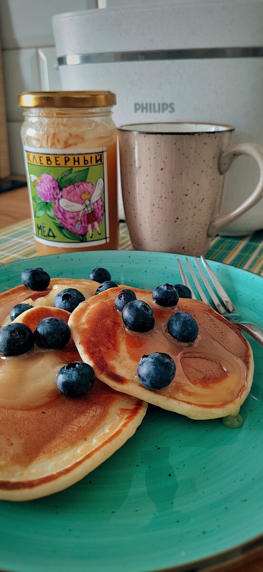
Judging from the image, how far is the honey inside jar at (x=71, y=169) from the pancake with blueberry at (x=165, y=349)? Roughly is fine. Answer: 151 millimetres
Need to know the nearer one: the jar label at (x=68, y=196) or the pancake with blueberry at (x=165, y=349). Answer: the pancake with blueberry
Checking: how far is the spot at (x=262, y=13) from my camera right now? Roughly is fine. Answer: 407 millimetres
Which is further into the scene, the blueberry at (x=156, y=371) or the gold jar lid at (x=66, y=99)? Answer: the gold jar lid
